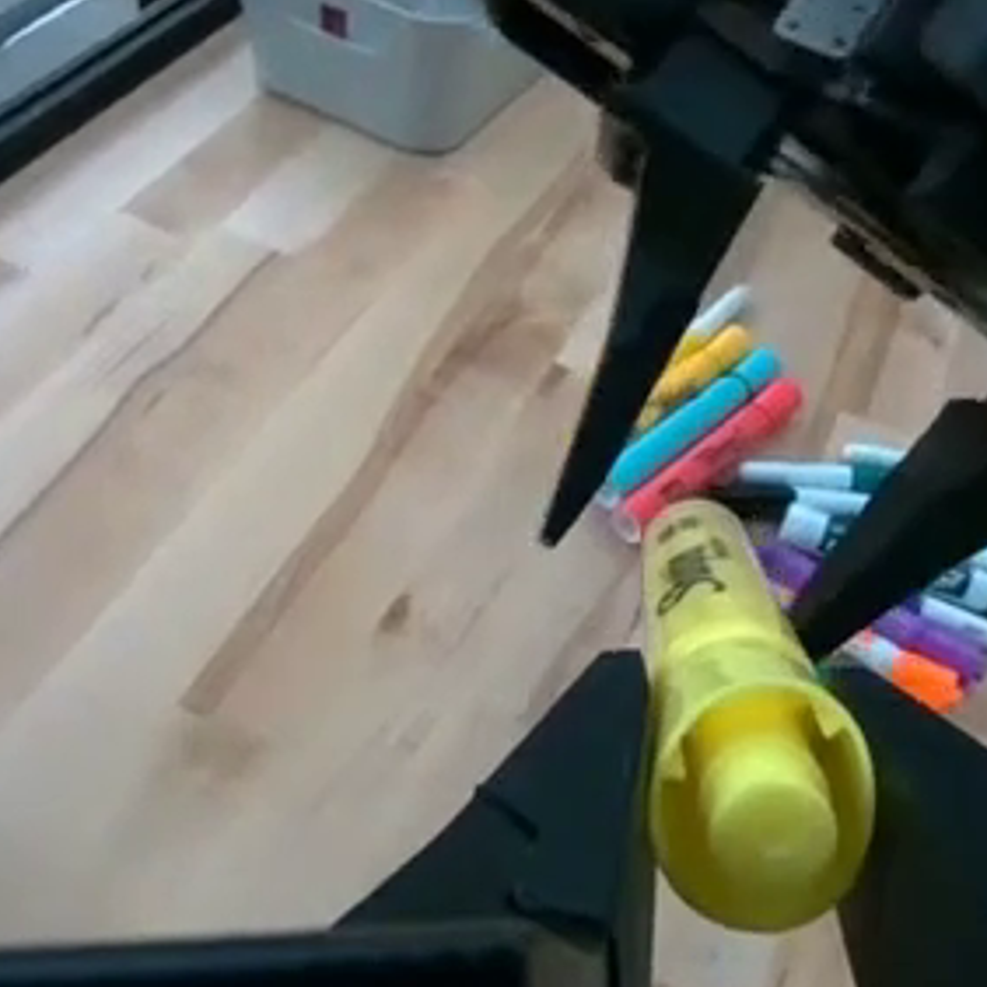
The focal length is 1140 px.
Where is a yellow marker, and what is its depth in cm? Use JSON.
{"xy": [761, 782], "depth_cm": 8.3}
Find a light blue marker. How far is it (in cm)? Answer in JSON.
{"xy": [715, 404], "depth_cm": 50.4}
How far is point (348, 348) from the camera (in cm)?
50.4
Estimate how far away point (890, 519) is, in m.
0.211
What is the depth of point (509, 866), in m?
0.067
